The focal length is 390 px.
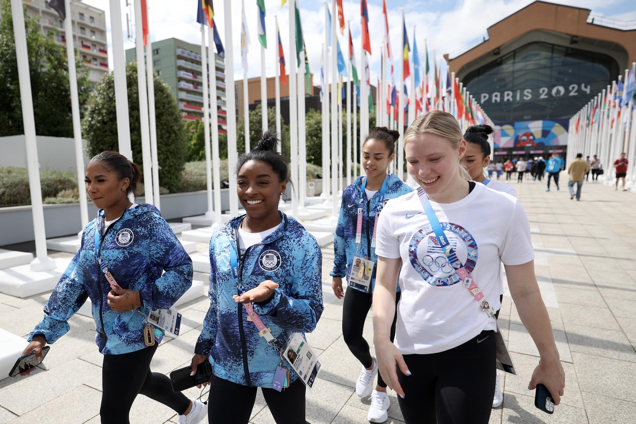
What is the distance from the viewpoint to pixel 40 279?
5277 mm

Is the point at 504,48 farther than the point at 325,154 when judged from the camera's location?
Yes

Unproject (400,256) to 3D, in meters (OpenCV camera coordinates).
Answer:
(0.35, 0.19, 1.67)

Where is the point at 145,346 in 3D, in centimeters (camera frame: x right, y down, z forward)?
(-88, 69, 201)

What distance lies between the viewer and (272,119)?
79.7 ft

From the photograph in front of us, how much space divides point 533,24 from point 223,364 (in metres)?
54.6

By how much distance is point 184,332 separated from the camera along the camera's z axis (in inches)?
160

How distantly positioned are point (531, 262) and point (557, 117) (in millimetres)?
55421

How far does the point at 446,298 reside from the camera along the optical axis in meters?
1.52

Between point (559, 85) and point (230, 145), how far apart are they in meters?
51.7

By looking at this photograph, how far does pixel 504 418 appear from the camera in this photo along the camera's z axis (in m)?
2.61

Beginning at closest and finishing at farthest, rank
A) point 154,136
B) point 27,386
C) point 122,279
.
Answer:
point 122,279
point 27,386
point 154,136

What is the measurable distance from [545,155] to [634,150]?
2781cm

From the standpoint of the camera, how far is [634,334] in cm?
389

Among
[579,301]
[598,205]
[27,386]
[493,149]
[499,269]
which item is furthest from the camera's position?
[493,149]

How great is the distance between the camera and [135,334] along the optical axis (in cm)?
198

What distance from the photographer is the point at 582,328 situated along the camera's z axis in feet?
13.4

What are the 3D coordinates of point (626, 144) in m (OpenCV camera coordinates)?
(19.27, -4.25, 24.59)

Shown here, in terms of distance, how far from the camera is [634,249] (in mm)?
7750

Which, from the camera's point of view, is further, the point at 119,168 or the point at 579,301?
the point at 579,301

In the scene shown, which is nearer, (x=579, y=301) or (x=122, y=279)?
(x=122, y=279)

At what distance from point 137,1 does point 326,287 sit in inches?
212

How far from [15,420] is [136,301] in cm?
163
